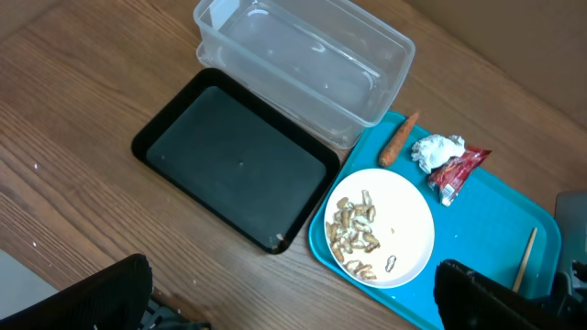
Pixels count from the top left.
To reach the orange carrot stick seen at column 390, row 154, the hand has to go right.
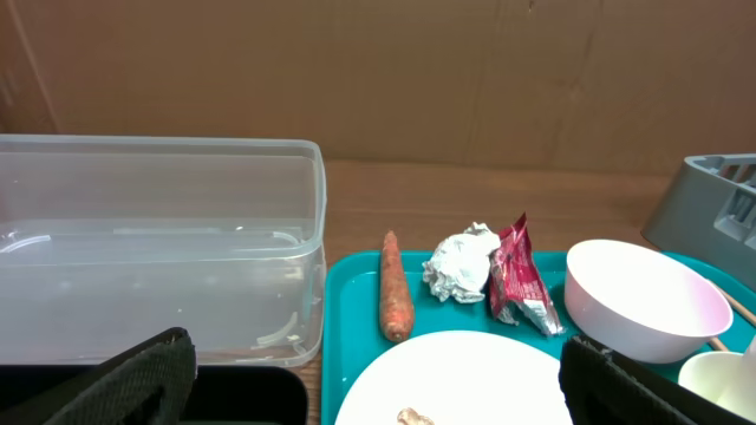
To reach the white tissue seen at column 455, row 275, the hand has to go right.
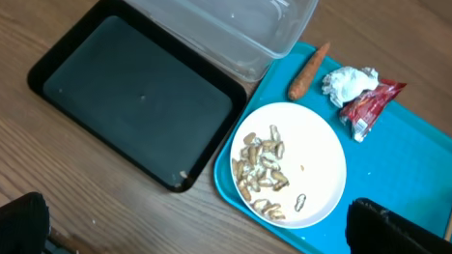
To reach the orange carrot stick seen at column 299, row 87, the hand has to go right.
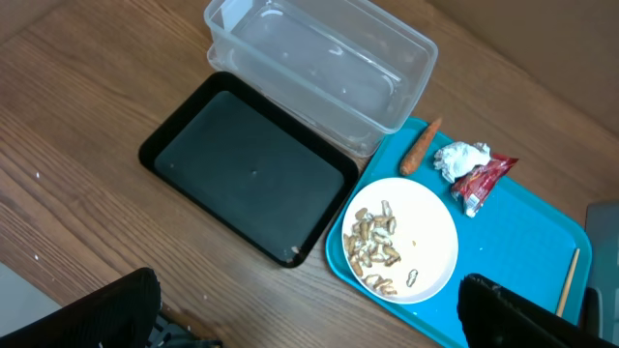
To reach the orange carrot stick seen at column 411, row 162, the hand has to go right.
